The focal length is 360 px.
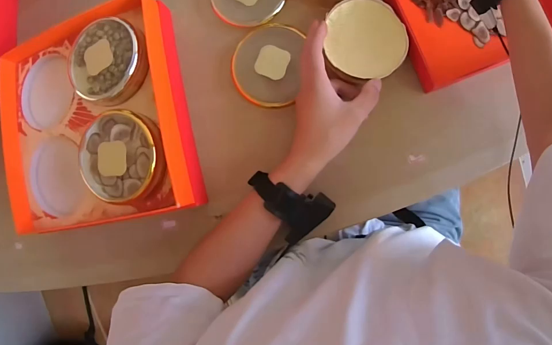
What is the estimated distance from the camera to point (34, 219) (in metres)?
0.44

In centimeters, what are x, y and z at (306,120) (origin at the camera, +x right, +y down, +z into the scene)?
(3.5, -5.9, 40.2)

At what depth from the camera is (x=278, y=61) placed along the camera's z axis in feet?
1.43

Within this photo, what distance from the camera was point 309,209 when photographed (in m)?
0.42

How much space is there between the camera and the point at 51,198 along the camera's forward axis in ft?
1.45

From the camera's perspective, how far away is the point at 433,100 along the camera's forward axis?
436mm

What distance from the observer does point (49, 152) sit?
0.44 m

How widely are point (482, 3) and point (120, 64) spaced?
0.46 metres

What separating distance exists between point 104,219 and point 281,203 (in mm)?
238

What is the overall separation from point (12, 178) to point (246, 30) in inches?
16.15

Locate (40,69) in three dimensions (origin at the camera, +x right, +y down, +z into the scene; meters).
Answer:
(-0.368, -0.146, 0.445)

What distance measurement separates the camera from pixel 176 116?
0.42 meters

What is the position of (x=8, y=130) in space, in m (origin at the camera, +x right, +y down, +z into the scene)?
(-0.396, -0.045, 0.413)

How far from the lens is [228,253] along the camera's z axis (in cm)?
40.3

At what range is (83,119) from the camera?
430 millimetres
